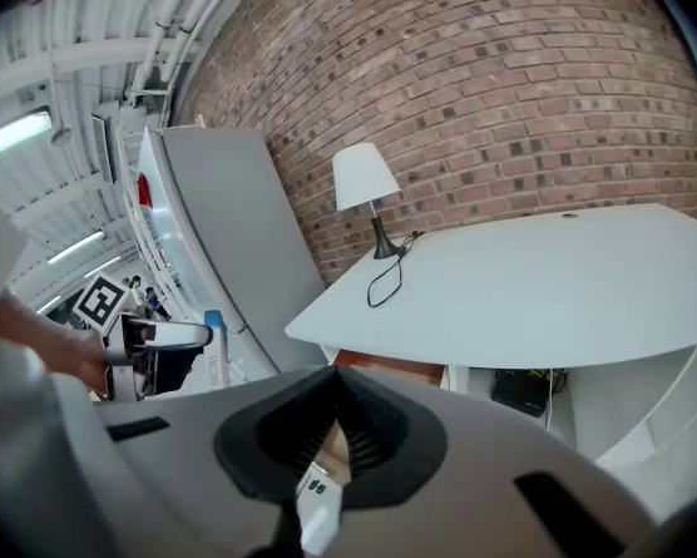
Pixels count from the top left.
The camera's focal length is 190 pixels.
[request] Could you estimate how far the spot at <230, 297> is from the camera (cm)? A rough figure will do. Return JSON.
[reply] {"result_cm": 65}
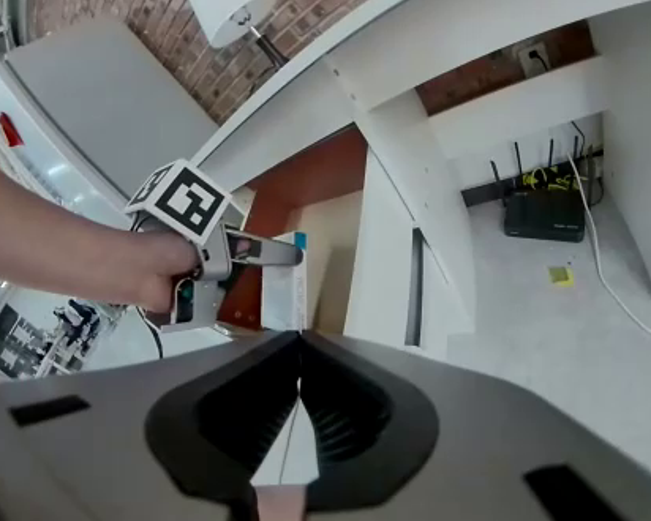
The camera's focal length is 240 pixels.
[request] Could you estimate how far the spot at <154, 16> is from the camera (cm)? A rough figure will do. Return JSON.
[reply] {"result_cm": 49}
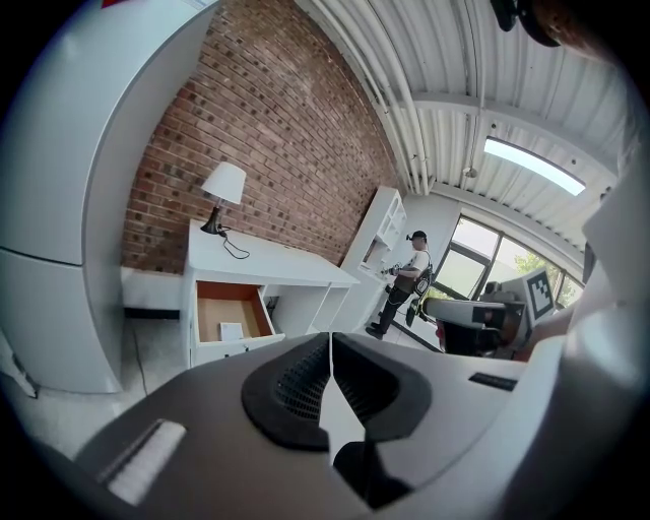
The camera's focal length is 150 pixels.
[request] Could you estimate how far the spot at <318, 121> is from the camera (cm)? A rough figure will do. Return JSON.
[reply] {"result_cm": 102}
